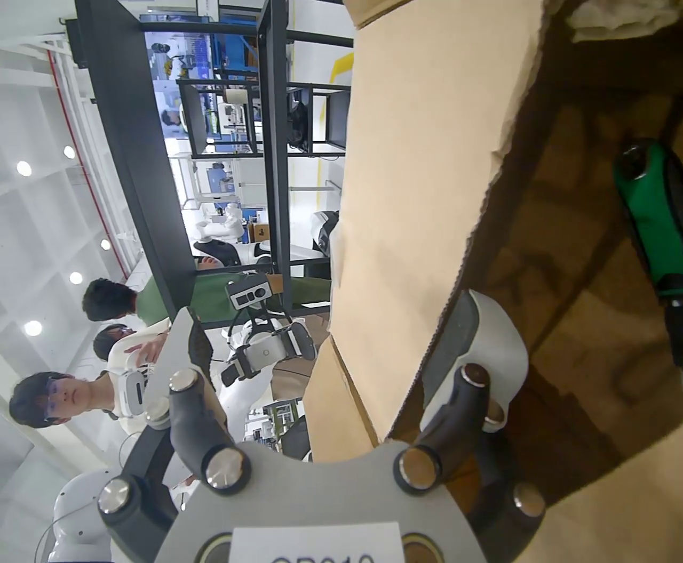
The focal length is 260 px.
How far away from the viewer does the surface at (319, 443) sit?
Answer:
approximately 254 millimetres
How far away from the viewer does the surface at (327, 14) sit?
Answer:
approximately 1637 millimetres
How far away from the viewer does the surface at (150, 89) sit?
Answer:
approximately 634 millimetres
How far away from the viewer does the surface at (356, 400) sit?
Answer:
approximately 200 millimetres
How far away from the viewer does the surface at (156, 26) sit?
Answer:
approximately 561 millimetres
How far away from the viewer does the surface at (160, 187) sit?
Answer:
approximately 660 millimetres
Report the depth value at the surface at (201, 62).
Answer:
approximately 2269 millimetres
